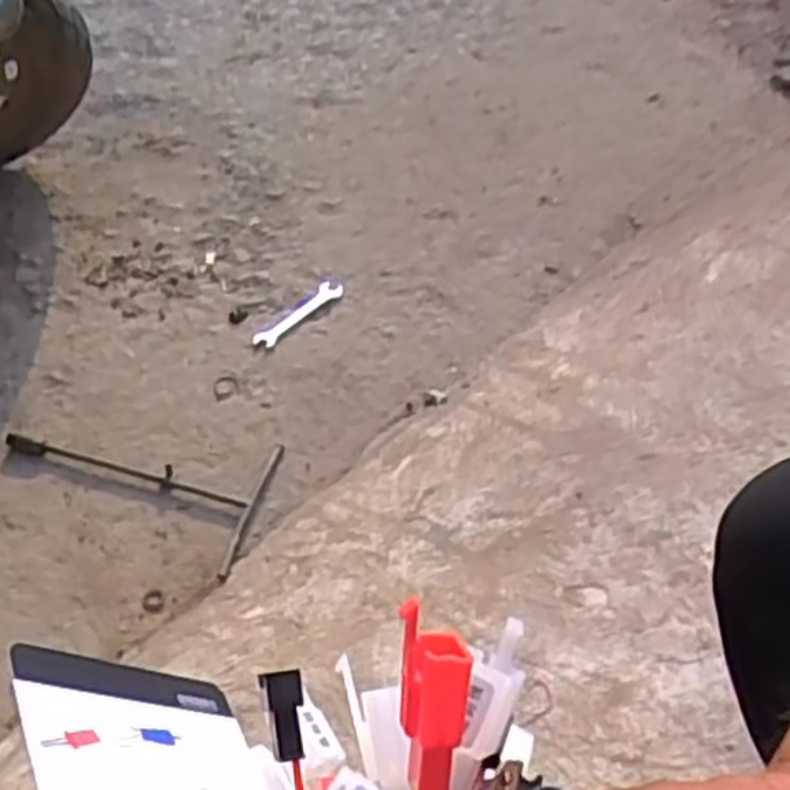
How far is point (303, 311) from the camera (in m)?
1.191
